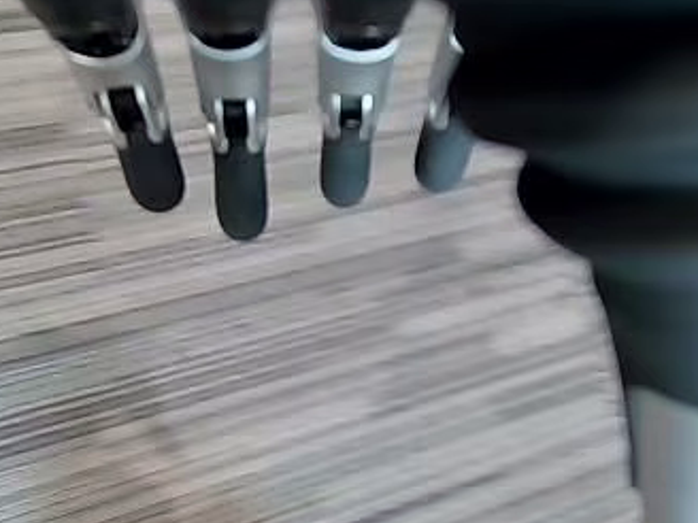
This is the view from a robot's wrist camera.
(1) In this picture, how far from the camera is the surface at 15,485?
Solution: approximately 48.2 cm
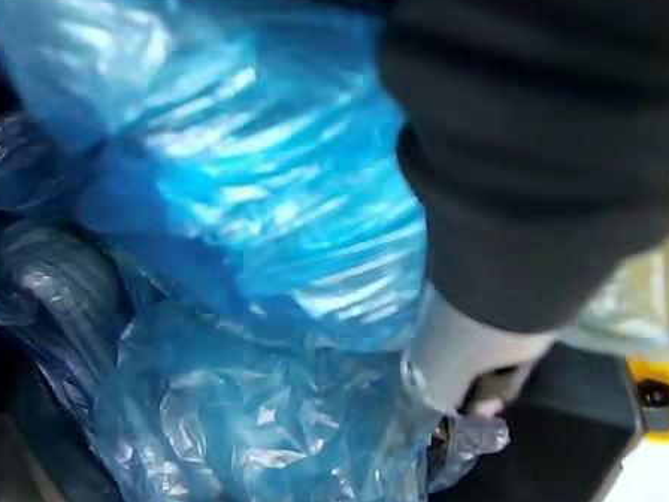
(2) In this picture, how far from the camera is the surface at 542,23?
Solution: approximately 9.4 cm
